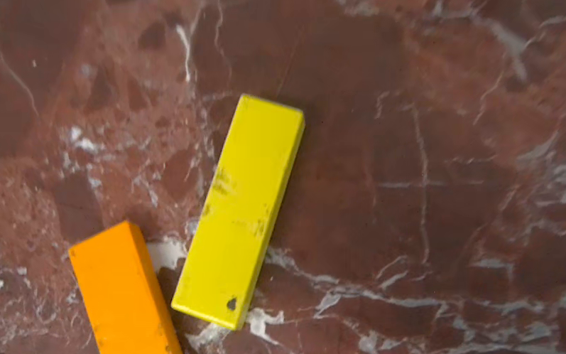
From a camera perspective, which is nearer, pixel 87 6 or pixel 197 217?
pixel 197 217

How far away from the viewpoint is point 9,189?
0.762ft

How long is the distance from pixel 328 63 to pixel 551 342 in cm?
14.6

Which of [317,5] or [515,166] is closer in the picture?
[515,166]

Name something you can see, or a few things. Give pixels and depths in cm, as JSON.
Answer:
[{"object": "orange block", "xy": [138, 341], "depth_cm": 19.2}]

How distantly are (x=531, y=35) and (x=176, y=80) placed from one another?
164 millimetres

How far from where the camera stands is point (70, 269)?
0.218m

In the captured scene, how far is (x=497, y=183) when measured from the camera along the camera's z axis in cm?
20.3

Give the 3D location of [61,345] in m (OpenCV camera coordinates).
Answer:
(-0.097, 0.070, 0.210)

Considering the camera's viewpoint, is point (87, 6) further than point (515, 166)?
Yes

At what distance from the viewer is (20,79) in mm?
246

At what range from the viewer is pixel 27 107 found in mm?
242

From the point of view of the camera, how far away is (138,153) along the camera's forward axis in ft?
0.749

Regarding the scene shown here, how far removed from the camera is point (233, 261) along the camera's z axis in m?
0.194

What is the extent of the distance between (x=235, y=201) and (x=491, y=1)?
14.5 cm

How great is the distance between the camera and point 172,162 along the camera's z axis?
0.738 ft

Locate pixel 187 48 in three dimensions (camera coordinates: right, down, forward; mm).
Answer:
(-45, -56, 239)

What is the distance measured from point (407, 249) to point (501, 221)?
0.041 metres
